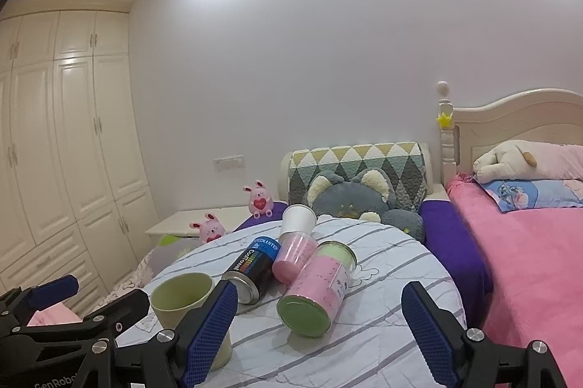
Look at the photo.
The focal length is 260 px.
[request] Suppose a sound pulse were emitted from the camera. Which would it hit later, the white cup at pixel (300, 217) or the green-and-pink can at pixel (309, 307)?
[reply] the white cup
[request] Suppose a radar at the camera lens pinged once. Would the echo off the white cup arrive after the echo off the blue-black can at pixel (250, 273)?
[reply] yes
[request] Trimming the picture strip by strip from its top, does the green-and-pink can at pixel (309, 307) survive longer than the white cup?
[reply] yes
